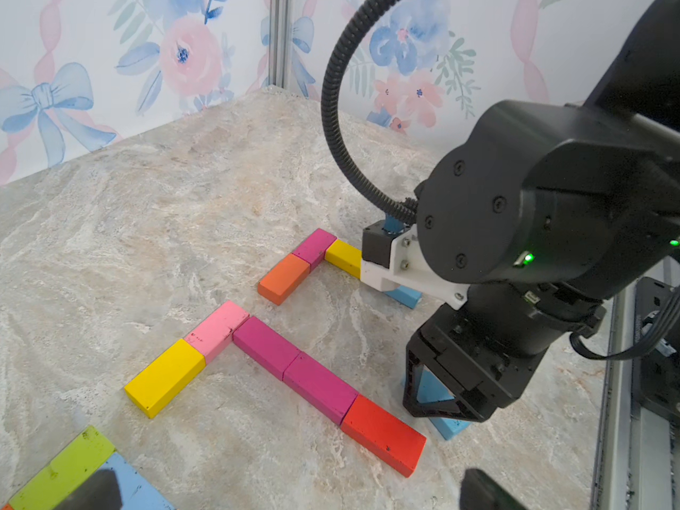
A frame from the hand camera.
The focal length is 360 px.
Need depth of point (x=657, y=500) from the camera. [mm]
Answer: 301
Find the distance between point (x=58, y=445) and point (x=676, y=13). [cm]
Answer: 41.3
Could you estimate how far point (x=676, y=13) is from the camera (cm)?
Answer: 16.7
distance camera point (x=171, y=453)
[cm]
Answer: 24.7
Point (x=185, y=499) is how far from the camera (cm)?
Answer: 22.9
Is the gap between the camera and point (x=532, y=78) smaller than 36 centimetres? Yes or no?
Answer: No
